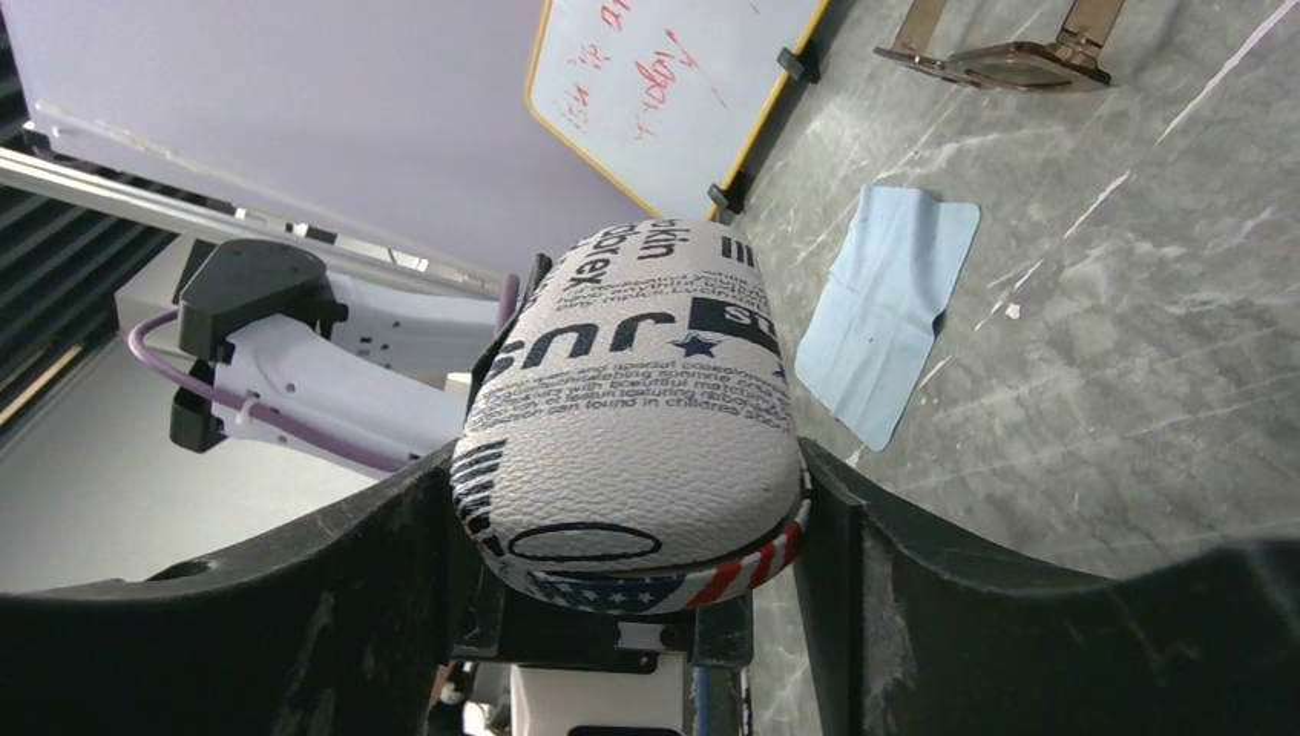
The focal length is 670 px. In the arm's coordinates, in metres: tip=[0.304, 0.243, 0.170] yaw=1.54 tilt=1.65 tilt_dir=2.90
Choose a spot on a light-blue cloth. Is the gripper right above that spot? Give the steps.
Light-blue cloth: at (868, 341)
Going straight down, the gripper lands at: (1169, 602)
Offset right in the image ≈ -0.058 m
Offset up in the image ≈ 0.200 m
Image right, in the arm's axes = (cos(yaw), sin(yaw)) = (cos(1.54), sin(1.54)) = (0.031, 1.000)
Image up, in the arm's axes = (-sin(yaw), cos(yaw)) = (-1.000, 0.031)
Move = offset right * image right + offset up * image up = -0.058 * (0.031, 1.000) + 0.200 * (-1.000, 0.031) = (-0.202, -0.052) m
Goal = tip + move = (0.304, 0.243) + (-0.202, -0.052) = (0.102, 0.191) m
Distance to move = sqrt((-0.202)^2 + (-0.052)^2) = 0.209 m
Lined up (within 0.02 m)? 0.209 >= 0.02, so no
